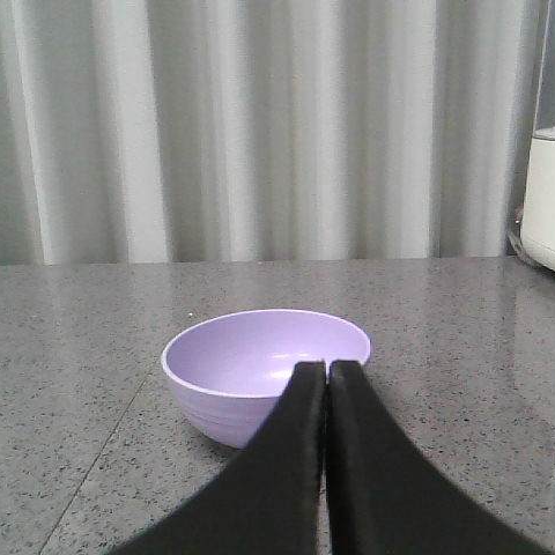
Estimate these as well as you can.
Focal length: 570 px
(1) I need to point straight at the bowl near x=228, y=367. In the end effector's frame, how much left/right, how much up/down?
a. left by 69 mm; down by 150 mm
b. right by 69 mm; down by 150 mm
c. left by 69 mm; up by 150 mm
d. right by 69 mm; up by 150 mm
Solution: a. left by 69 mm; down by 150 mm
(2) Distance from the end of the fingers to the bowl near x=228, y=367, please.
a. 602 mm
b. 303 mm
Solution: b. 303 mm
